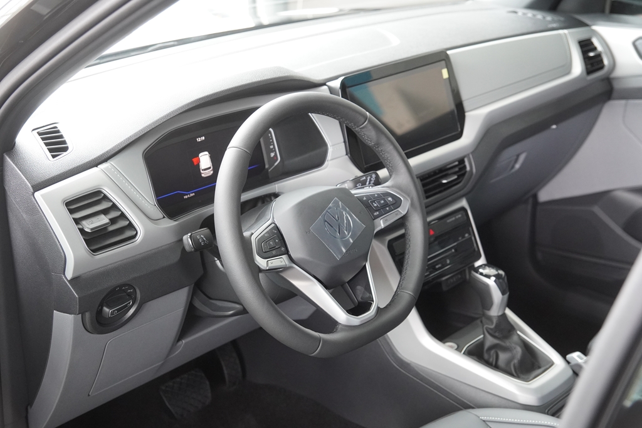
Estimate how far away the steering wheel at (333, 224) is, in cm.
127.5
